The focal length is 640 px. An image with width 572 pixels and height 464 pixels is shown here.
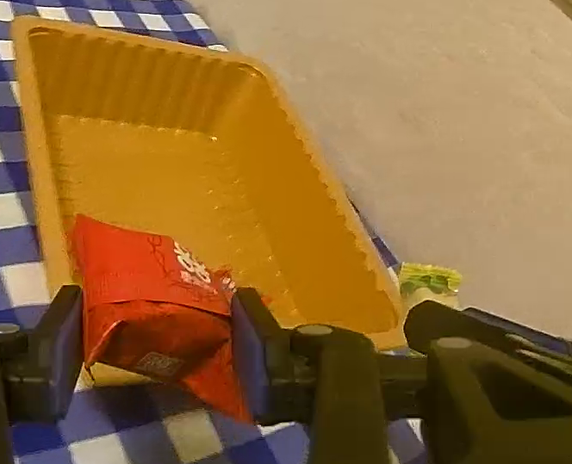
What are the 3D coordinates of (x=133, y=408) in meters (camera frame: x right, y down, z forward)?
(-0.077, 0.095, 0.324)

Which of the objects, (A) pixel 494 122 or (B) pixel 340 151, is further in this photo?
(B) pixel 340 151

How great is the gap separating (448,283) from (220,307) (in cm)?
13.5

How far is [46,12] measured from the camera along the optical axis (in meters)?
0.52

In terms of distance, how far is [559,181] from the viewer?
426 millimetres

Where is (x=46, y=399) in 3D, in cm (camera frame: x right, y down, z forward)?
(-3.6, 2.7, 9.3)

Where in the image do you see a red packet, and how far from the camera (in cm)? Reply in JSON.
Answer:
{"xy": [157, 303], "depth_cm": 14.1}

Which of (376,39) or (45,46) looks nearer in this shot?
(45,46)

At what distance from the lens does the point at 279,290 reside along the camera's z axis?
44.0cm

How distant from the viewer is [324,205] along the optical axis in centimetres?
43.6

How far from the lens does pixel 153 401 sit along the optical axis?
1.091 feet

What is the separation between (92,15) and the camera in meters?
0.56

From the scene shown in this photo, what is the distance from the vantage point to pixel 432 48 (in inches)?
18.88

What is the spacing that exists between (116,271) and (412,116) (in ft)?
1.30

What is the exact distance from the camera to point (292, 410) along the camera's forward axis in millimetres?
103

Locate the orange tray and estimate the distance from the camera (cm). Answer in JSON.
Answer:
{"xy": [329, 194], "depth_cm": 43.4}

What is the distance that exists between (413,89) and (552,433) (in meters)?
0.45

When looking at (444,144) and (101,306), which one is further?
(444,144)

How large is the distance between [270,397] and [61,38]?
1.228 ft
